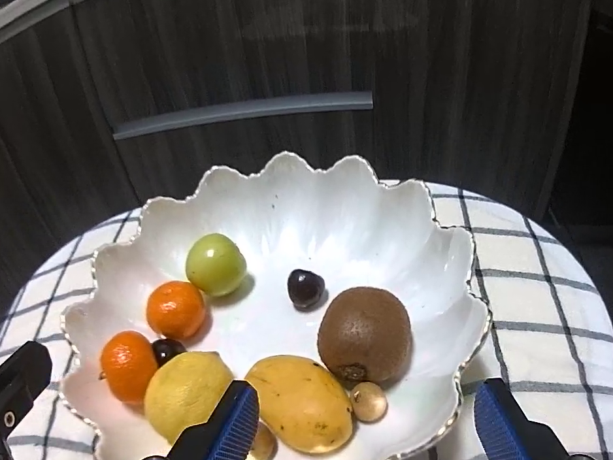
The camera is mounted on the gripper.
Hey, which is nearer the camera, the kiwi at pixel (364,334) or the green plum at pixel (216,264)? That's the kiwi.
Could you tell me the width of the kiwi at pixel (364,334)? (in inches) About 2.3 inches across.
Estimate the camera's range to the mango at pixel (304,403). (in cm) The camera is 21.6 centimeters from the mango at pixel (304,403).
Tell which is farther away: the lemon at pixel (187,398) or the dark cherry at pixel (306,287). That would be the dark cherry.
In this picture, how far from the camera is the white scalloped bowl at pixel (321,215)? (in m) That's 0.344 meters.
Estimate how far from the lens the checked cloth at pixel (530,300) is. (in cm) Somewhere near 31.0 centimeters.
